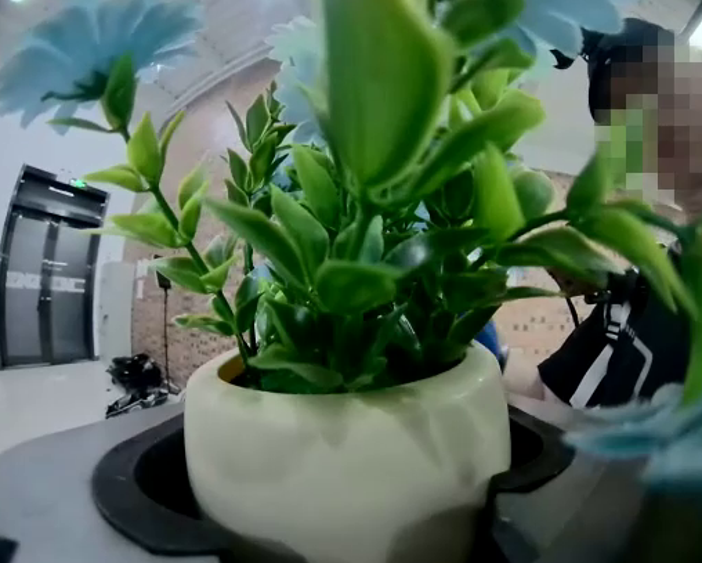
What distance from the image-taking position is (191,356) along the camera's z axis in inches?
84.16

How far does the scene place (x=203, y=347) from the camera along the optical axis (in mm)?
2096

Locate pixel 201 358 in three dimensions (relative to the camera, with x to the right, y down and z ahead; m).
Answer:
(-1.815, 0.915, 2.092)

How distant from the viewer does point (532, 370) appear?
4.258ft

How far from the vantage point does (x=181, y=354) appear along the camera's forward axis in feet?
7.164

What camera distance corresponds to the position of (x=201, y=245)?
89.45 inches

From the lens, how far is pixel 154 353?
232.4 centimetres

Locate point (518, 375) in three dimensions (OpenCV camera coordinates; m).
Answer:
(1.346, 0.725, 1.313)

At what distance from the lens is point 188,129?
9.253 feet

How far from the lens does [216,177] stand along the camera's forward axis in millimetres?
2366

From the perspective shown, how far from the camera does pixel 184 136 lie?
9.237ft
